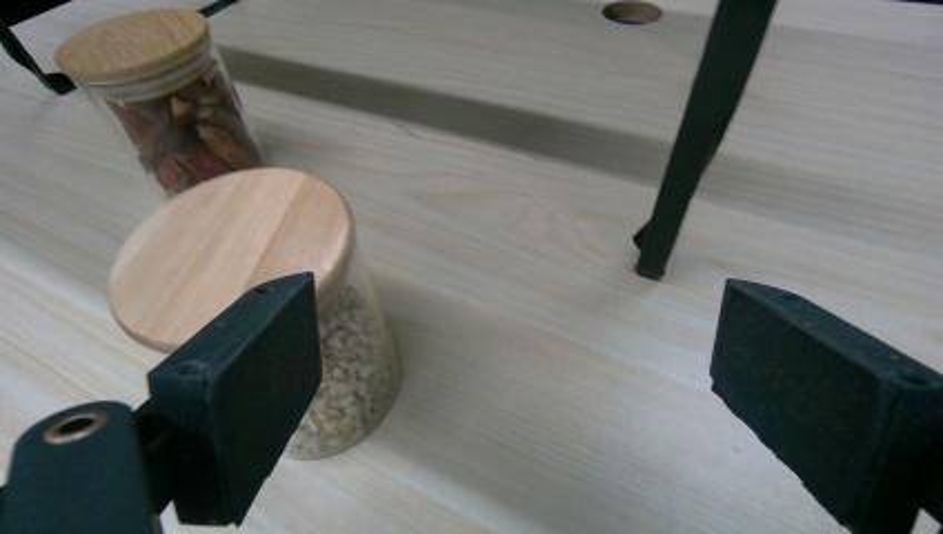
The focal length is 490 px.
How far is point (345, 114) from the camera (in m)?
0.33
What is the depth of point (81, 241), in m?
0.27
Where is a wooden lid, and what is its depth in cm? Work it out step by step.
Position in the image: (256, 228)
Edge pixels: (110, 290), (349, 215)
Apparent span = √((349 - 110)² + (290 - 215)²) = 250 px
Physical span ≈ 6.6 cm
Distance from the camera = focal length · physical span / apparent span = 490 · 6.6 / 250 = 12.9 cm
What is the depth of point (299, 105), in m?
0.34
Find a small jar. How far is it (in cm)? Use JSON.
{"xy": [143, 61], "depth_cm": 21.0}
